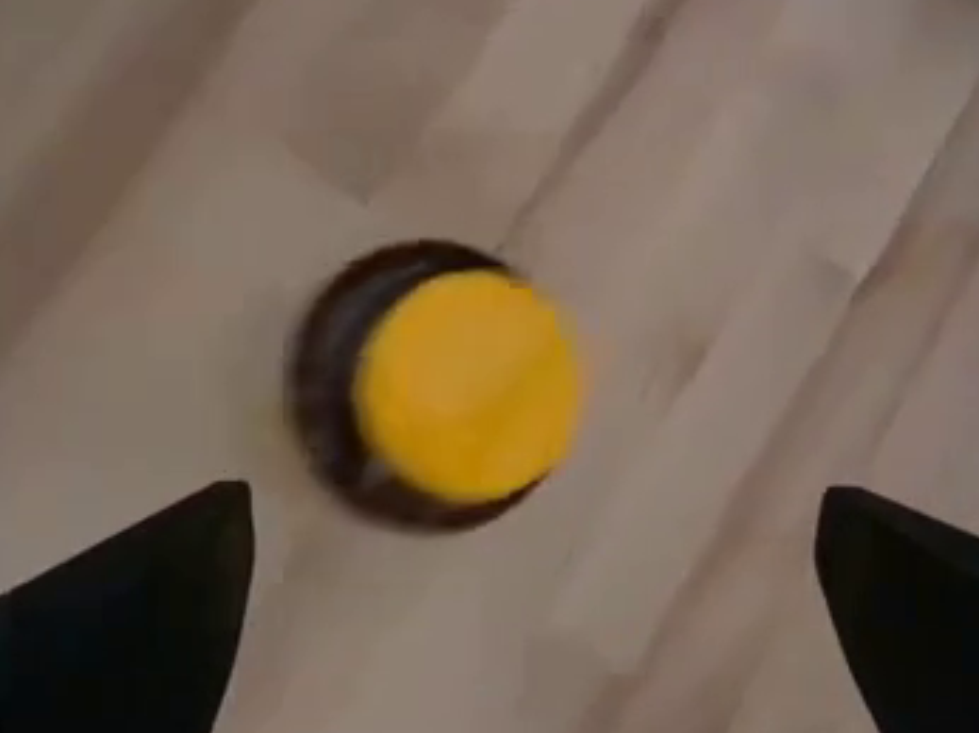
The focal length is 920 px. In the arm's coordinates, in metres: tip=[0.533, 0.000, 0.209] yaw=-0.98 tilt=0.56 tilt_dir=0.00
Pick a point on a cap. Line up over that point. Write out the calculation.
Cap: at (459, 389)
Going straight down, the gripper lands at: (372, 508)
Offset right in the picture ≈ 0.011 m
Offset up in the picture ≈ 0.024 m
Picture right, in the arm's axes = (cos(yaw), sin(yaw)) = (cos(-0.98), sin(-0.98)) = (0.557, -0.830)
Picture up, in the arm's axes = (-sin(yaw), cos(yaw)) = (0.830, 0.557)
Move = offset right × picture right + offset up × picture up = 0.011 × (0.557, -0.830) + 0.024 × (0.830, 0.557) = (0.026, 0.004) m
Target = tip + move = (0.533, 0.000) + (0.026, 0.004) = (0.559, 0.004) m
Length of the move = √(0.026² + 0.004²) = 0.026 m
Lined up to begin with (within 0.02 m)? 0.026 ≥ 0.02, so no
